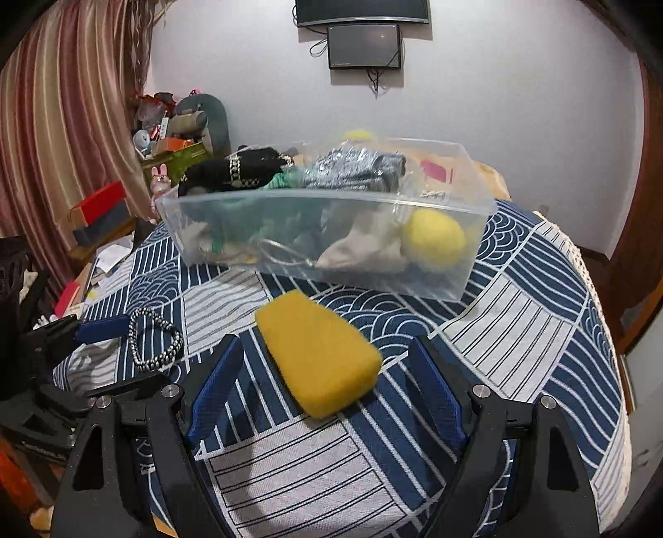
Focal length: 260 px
what's the real distance the point at 424,288 to the point at 291,229
A rough figure will do. Write numbers in words.
four inches
I want the one farther from the camera, the point at 291,229 or the point at 272,323.
the point at 291,229
Checking: how far is the point at 424,288 from my camera right now? A rough figure will do. Write numbers in words.
six inches
What's the camera's distance to the point at 526,206? A rough figure will do. Write numbers in words.
forty-nine inches
Please report the distance between the lens and the point at 516,195. A rough figure will do. Write numbers in words.
forty-nine inches
how far is the point at 309,265 from the point at 526,206 in real life
A rough figure will do. Write numbers in words.
sixty-nine inches
Can you estimate how far the point at 516,195 is from the point at 310,82? A rough figure will do. Write numbers in words.
fifty-seven inches
